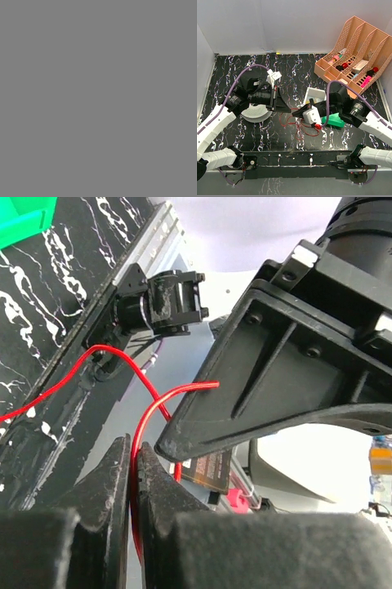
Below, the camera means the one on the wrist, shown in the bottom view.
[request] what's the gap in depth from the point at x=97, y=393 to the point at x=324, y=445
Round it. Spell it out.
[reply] Six feet.
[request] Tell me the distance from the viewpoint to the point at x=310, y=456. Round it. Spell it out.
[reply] Eight feet.
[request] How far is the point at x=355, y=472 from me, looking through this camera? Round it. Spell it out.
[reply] Eight feet.
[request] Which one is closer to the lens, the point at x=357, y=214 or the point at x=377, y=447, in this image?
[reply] The point at x=357, y=214.
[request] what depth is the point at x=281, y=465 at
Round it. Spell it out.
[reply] Seven feet.
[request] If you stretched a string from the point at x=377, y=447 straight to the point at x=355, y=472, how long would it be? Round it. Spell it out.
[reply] One foot.
